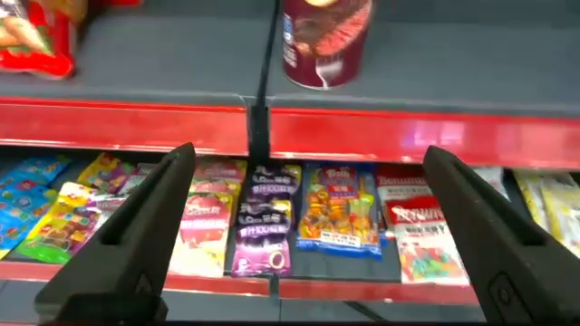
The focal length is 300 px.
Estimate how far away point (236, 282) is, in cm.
55.8
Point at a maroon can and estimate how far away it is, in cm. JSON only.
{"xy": [324, 27], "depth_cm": 20.5}
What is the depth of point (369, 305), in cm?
88.4
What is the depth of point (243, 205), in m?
0.637
